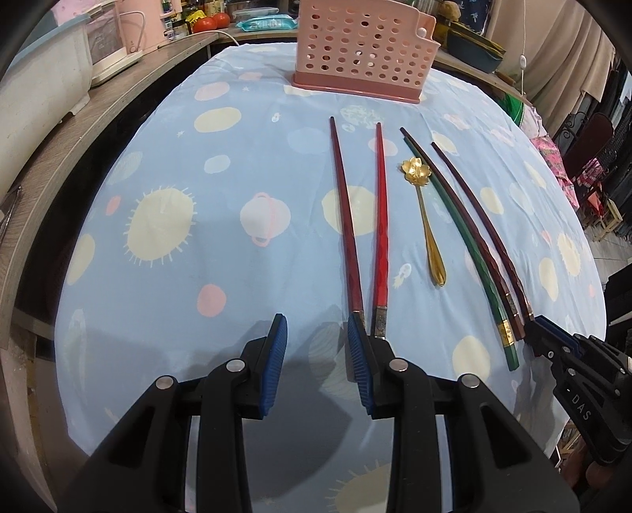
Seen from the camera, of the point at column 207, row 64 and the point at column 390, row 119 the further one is the point at column 207, row 64.
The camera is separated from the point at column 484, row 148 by 24.0 cm.
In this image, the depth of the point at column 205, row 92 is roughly 24.6 cm.
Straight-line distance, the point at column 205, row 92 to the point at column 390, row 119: 24.2 cm.
